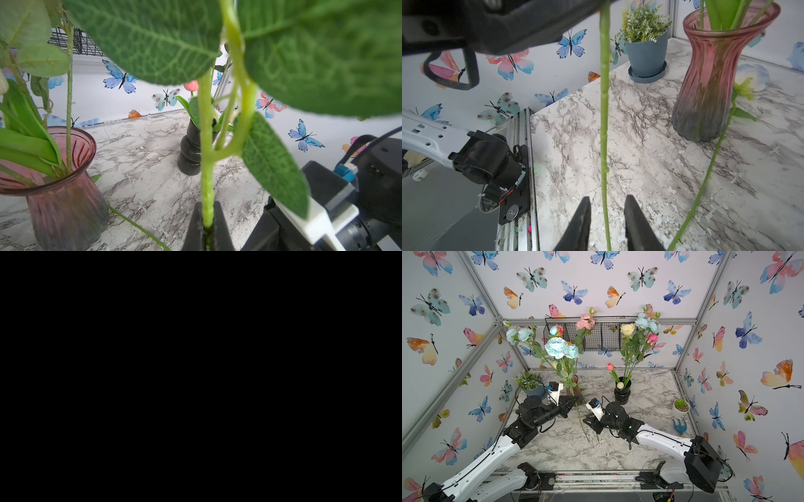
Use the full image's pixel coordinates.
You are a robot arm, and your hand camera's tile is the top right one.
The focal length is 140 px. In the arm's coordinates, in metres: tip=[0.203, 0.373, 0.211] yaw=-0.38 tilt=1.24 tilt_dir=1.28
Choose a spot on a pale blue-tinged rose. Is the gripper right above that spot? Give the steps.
Pale blue-tinged rose: pixel (752, 76)
Spot straight below the gripper: (635, 243)
Offset right in the picture ~ 0.307 m
Offset up in the picture ~ 0.268 m
Picture right, in the arm's axes = (cos(yaw), sin(yaw)) = (cos(-0.38), sin(-0.38)) = (0.929, -0.371)
Picture up, in the arm's axes = (-sin(yaw), cos(yaw)) = (0.371, 0.929)
Move = offset right * picture right + offset up * picture up = 0.307 * (0.929, -0.371) + 0.268 * (0.371, 0.929) = (0.385, 0.135) m
Goal = tip + move = (0.203, 0.373) + (0.385, 0.135) = (0.588, 0.508) m
Distance to move = sqrt(0.385**2 + 0.135**2) = 0.408 m
Lined up (within 0.02 m)? 0.408 >= 0.02, so no
